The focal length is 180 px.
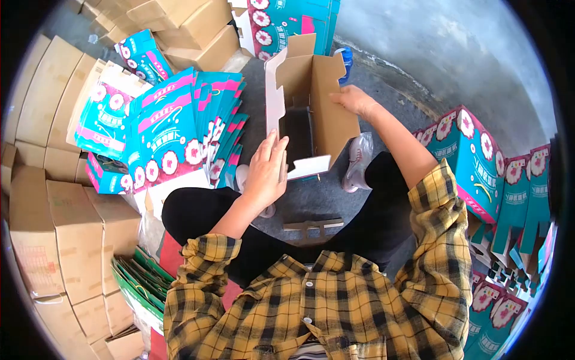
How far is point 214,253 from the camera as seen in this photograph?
292 mm

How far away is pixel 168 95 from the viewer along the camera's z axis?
630 mm

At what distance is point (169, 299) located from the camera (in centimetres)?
21.8

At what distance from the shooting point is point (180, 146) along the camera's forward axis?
2.016 ft

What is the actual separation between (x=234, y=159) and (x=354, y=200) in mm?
542

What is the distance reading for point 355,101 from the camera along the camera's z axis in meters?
0.296

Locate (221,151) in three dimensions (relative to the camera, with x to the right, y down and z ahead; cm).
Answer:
(-25.3, -11.3, 73.4)

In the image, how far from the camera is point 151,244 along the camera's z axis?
855mm

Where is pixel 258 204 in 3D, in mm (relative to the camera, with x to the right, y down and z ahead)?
(-43, 46, 329)

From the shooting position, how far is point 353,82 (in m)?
0.781

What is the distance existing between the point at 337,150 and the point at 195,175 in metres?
0.492

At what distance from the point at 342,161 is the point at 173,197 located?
64.3 cm

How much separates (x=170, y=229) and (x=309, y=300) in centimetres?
31.4

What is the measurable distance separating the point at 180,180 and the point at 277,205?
0.406 meters

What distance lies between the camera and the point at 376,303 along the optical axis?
18.1 centimetres

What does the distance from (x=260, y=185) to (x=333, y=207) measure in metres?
0.490

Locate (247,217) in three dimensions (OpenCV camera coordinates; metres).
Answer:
(-0.064, 0.070, 0.324)

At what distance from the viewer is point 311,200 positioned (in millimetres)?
736
